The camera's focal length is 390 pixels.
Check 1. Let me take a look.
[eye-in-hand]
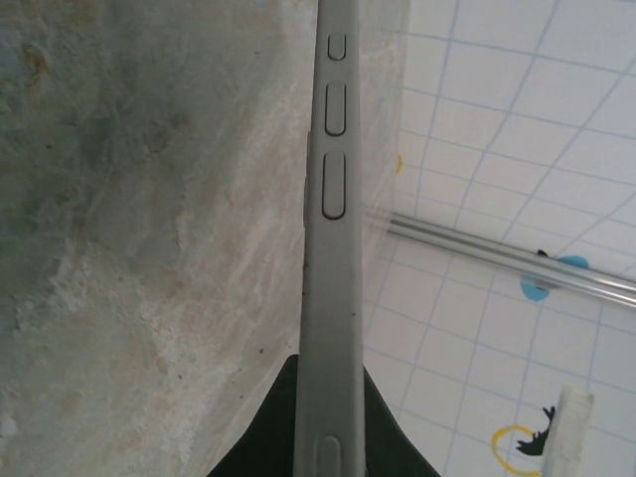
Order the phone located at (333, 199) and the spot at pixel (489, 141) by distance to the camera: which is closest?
the phone located at (333, 199)
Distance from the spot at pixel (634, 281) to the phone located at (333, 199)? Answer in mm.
roughly 744mm
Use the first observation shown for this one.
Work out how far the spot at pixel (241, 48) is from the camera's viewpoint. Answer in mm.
roughly 129mm
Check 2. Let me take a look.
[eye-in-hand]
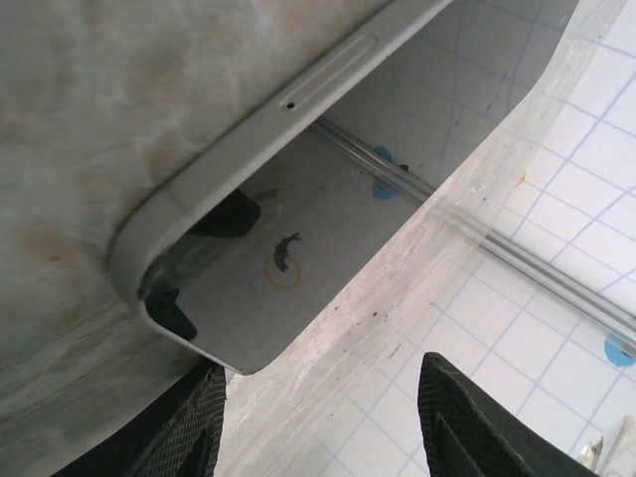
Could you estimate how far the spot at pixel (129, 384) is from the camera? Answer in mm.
roughly 74mm
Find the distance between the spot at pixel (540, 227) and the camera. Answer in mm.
roughly 593mm
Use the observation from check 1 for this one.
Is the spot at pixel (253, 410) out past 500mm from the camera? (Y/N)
N
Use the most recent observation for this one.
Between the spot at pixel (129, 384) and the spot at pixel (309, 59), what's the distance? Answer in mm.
roughly 66mm
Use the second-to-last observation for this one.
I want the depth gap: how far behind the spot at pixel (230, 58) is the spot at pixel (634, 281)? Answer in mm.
roughly 491mm
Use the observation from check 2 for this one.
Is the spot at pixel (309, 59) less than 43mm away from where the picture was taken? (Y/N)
N
